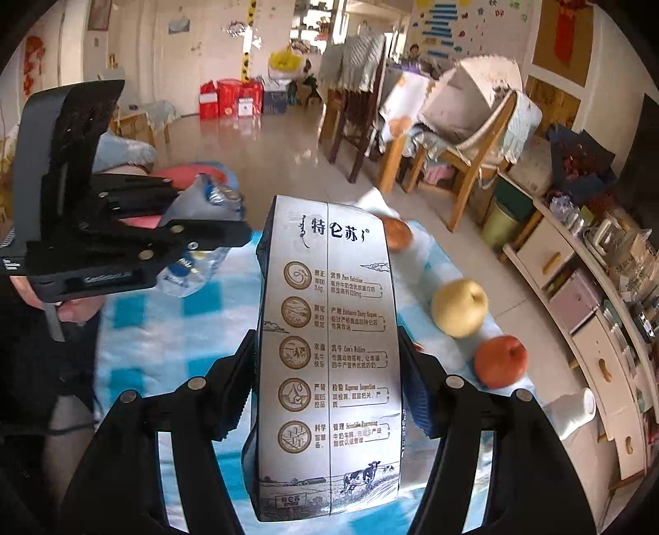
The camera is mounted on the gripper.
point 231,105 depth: 2411 millimetres
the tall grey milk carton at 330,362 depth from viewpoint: 83 millimetres
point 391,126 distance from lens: 1194 millimetres
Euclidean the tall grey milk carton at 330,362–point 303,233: 51 millimetres
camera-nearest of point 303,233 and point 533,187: point 303,233
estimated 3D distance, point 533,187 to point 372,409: 1543 millimetres
